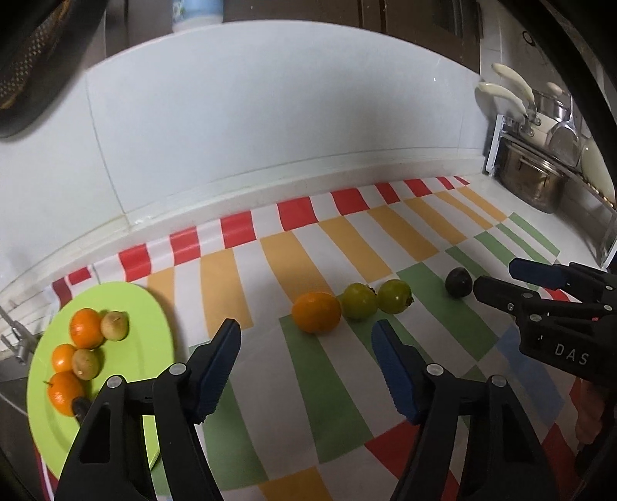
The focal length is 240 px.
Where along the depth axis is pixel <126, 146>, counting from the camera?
17.5 cm
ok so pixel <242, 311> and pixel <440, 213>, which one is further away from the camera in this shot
pixel <440, 213>
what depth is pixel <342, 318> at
18.5 cm
